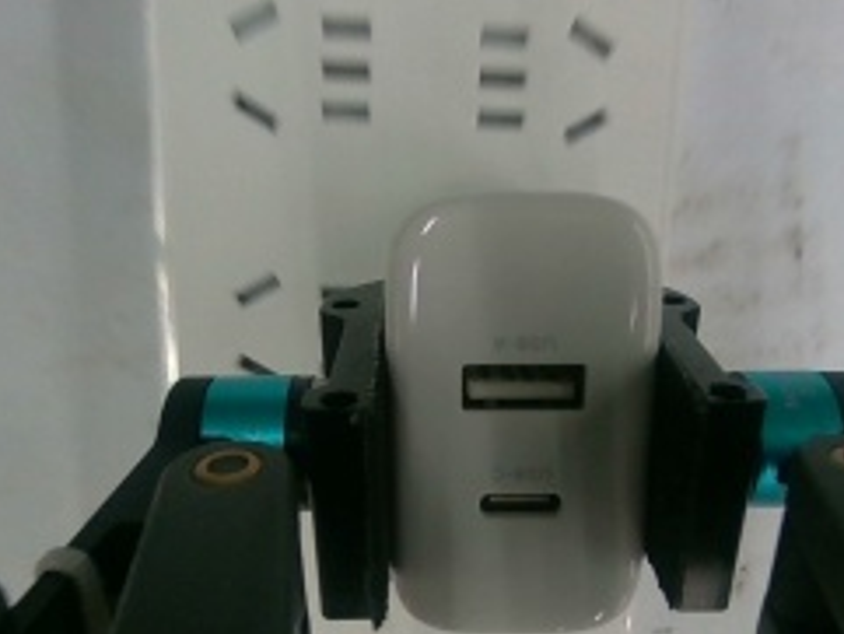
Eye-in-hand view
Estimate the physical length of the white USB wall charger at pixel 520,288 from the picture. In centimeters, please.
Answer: 5.9
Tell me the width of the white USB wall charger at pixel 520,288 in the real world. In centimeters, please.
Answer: 3.3
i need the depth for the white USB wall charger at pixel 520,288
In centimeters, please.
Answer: 9.4
